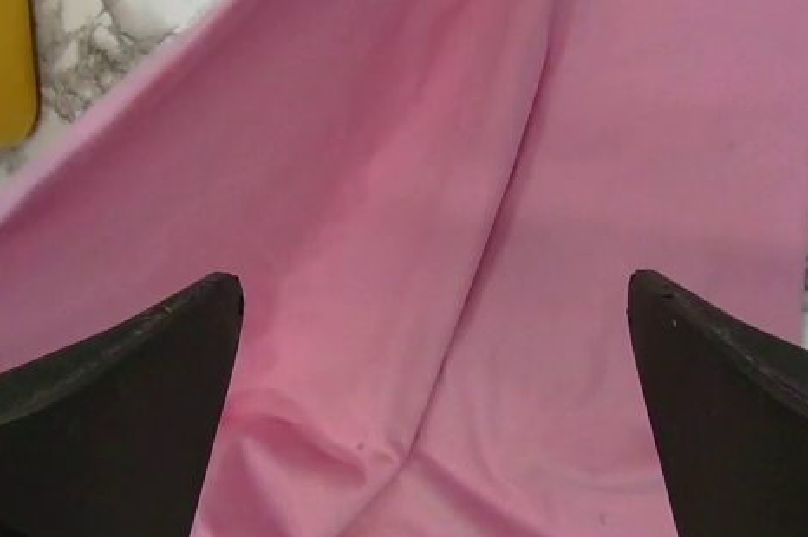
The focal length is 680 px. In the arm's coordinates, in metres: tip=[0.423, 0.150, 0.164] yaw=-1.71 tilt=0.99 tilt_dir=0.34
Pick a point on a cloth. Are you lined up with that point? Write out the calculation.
Cloth: at (514, 85)
Spot straight below the gripper: (656, 235)
Offset right in the image: about -0.061 m
Offset up in the image: about 0.063 m
Image right, in the arm's axes = (cos(yaw), sin(yaw)) = (cos(-1.71), sin(-1.71)) = (-0.139, -0.990)
Image up, in the arm's axes = (-sin(yaw), cos(yaw)) = (0.990, -0.139)
Move = offset right * image right + offset up * image up = -0.061 * (-0.139, -0.990) + 0.063 * (0.990, -0.139) = (0.071, 0.052) m
Goal = tip + move = (0.423, 0.150) + (0.071, 0.052) = (0.494, 0.202) m
Length of the move = sqrt(0.071^2 + 0.052^2) = 0.088 m
Lined up (within 0.02 m)? 0.088 >= 0.02, so no
